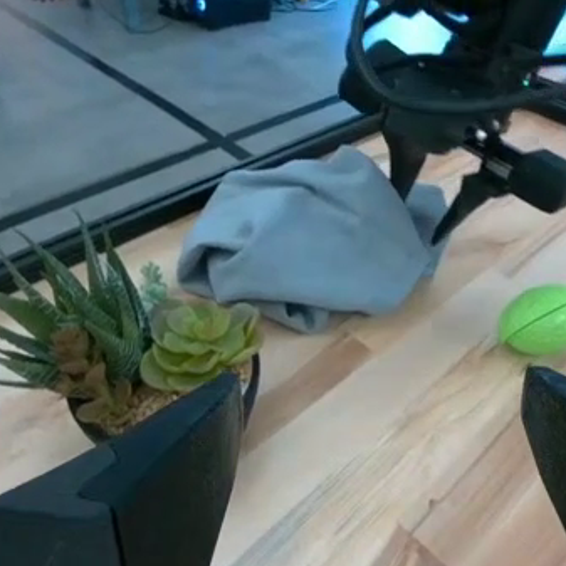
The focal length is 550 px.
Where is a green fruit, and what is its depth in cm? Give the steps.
Position in the image: (546, 318)
Edges: (549, 286), (549, 353)
Apparent size = 353 − 286 = 67 px
True size ≈ 5.0 cm
Depth = focal length × true size / apparent size = 550 × 5.0 / 67 = 41.0 cm
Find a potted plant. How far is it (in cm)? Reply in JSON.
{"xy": [120, 346], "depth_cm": 26.4}
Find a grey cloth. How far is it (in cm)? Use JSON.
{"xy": [308, 246], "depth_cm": 39.3}
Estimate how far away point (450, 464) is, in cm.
33.4
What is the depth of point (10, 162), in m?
2.128
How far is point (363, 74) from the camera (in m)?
0.357
